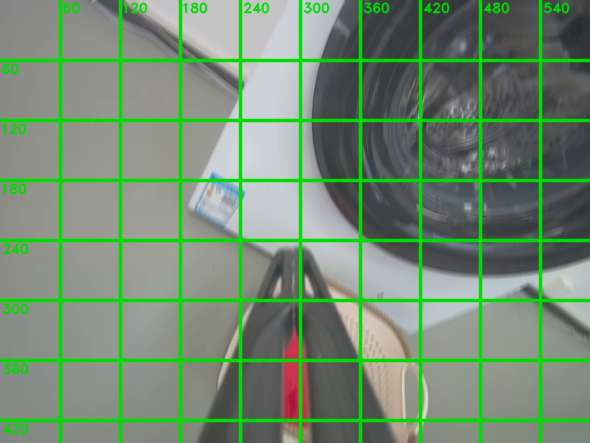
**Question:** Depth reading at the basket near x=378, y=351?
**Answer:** About 52.7 centimetres from the camera.

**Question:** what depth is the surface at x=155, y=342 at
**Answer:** The camera is 44.3 centimetres from the surface at x=155, y=342.

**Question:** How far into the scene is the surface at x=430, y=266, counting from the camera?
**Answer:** The surface at x=430, y=266 sits about 48.8 centimetres away.

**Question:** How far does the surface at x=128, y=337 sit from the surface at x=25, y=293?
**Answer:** They're about 14.6 centimetres apart.

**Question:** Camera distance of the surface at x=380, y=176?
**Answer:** Its depth is about 42.2 centimetres.

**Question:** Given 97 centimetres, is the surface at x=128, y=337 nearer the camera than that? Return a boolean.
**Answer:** true

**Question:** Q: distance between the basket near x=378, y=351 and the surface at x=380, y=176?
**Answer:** Just about 30.8 centimetres.

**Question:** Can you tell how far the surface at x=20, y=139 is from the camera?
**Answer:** 50.9 centimetres, roughly.

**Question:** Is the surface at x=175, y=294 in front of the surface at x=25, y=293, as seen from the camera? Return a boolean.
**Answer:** false

